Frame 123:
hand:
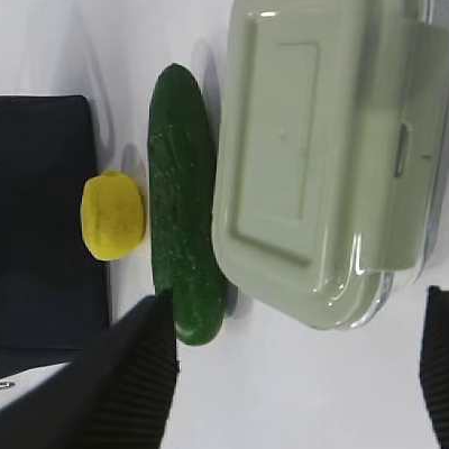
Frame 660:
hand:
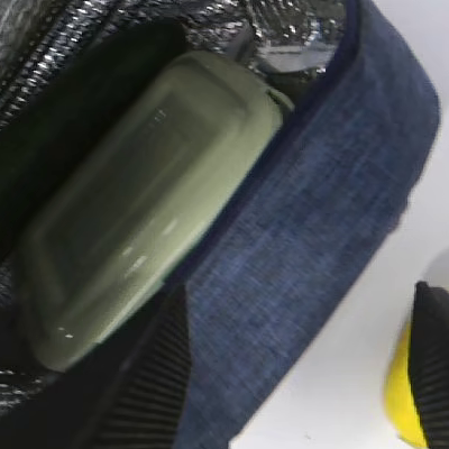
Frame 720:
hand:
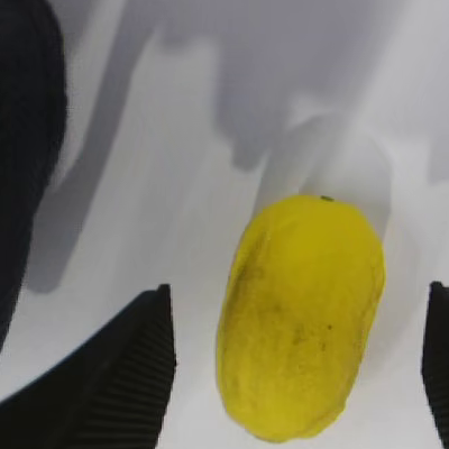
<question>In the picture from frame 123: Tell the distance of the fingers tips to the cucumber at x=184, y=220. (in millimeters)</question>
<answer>217 millimeters.</answer>
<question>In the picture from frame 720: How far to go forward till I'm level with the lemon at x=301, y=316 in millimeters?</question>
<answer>16 millimeters.</answer>
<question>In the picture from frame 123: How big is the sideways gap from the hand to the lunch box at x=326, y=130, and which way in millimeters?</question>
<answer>13 millimeters right.</answer>
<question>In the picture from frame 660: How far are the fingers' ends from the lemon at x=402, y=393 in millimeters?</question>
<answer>153 millimeters.</answer>
